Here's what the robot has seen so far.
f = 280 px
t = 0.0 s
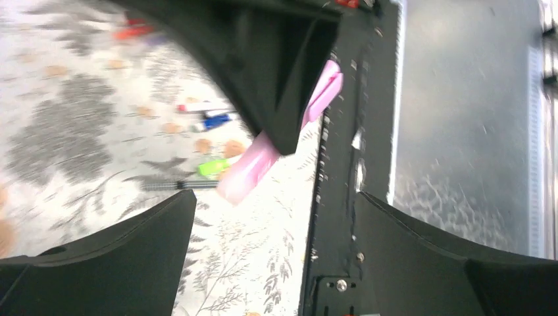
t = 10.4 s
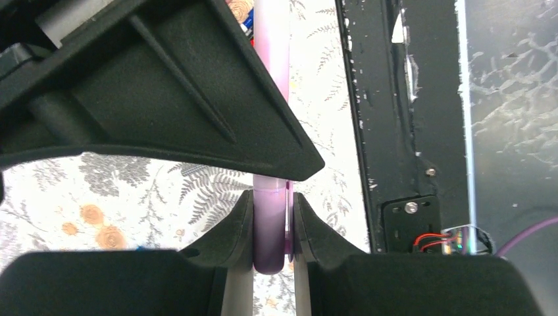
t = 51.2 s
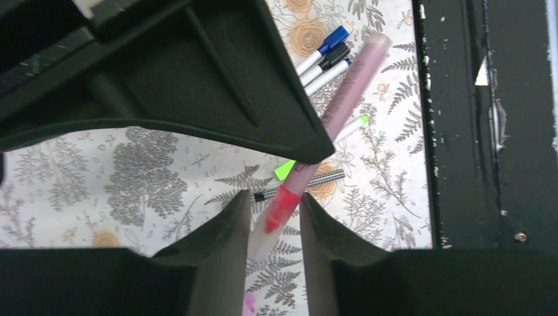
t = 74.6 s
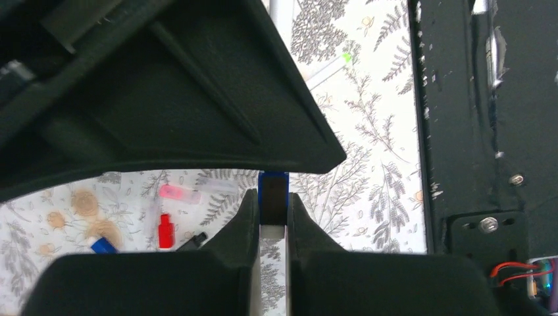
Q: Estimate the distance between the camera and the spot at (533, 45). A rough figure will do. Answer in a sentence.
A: The z-distance from the camera to the spot at (533, 45) is 25 centimeters.
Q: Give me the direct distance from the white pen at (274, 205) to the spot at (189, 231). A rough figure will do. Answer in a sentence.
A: Measured point to point, the white pen at (274, 205) and the spot at (189, 231) are 21 centimeters apart.
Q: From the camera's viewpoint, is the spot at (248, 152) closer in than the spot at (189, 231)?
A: Yes
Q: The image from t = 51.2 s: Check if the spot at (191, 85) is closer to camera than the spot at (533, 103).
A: Yes
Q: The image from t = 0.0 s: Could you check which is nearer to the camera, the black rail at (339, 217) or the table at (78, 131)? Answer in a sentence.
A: Depth-wise, of the black rail at (339, 217) and the table at (78, 131), the nearer is the table.
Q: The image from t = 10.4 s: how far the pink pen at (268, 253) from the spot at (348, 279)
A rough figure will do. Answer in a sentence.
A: Measured in 3D, the distance from the pink pen at (268, 253) to the spot at (348, 279) is 8 centimeters.
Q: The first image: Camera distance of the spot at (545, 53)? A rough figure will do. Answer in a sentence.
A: The spot at (545, 53) is at a depth of 62 centimeters.
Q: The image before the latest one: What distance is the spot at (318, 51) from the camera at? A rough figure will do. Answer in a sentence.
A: The image puts the spot at (318, 51) at a depth of 28 centimeters.
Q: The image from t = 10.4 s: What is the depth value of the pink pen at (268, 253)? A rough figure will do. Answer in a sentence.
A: Looking through the camera, the pink pen at (268, 253) is about 12 centimeters away.
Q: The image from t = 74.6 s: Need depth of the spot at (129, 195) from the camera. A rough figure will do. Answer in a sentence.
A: The spot at (129, 195) lies at roughly 29 centimeters from the camera.
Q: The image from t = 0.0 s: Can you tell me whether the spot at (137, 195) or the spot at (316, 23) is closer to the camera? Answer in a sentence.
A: The nearer to the camera, of the spot at (137, 195) and the spot at (316, 23), is the spot at (316, 23).
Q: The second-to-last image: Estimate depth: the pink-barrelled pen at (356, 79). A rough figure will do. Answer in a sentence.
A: The camera depth at the pink-barrelled pen at (356, 79) is 13 centimeters.
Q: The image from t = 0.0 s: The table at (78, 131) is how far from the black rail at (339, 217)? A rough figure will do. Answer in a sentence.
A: Measured point to point, the black rail at (339, 217) and the table at (78, 131) are 34 centimeters apart.
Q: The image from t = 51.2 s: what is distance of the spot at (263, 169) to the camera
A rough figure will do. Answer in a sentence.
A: Along the camera's viewing axis, the spot at (263, 169) is 30 centimeters out.
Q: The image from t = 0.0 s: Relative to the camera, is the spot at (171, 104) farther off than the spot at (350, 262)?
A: No
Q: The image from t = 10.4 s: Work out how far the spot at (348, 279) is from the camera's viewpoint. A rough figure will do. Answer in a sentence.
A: The distance between the lens and the spot at (348, 279) is 4 centimeters.
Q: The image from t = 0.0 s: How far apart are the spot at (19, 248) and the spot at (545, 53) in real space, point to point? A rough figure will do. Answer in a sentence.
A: The segment joining the spot at (19, 248) and the spot at (545, 53) has a length of 97 centimeters.
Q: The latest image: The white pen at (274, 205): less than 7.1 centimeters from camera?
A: No
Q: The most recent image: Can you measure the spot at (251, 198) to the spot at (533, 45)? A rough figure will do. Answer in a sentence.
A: The actual distance between the spot at (251, 198) and the spot at (533, 45) is close to 29 centimeters.
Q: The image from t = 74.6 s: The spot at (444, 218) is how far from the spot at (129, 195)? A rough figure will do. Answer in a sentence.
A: The straight-line distance between the spot at (129, 195) and the spot at (444, 218) is 32 centimeters.
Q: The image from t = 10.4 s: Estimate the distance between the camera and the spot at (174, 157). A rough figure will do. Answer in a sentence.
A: From the lens, the spot at (174, 157) is about 10 centimeters away.
